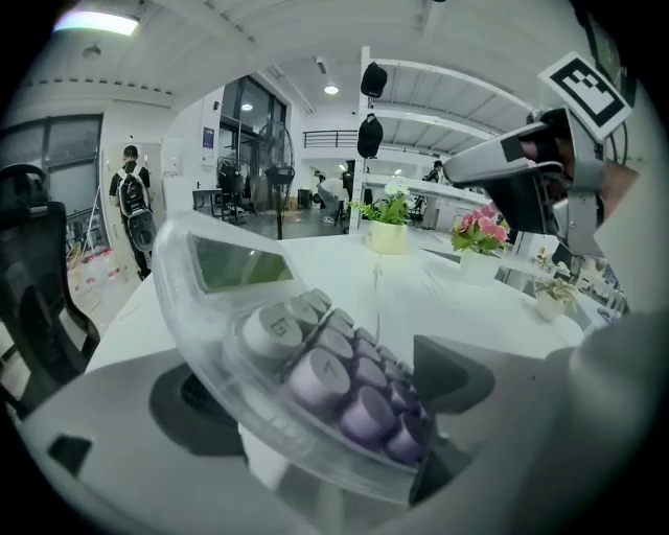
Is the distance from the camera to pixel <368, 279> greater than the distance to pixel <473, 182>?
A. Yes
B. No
A
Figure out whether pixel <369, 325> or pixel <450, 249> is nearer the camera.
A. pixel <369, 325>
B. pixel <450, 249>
A
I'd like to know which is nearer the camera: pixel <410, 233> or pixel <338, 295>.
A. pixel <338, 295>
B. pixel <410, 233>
A
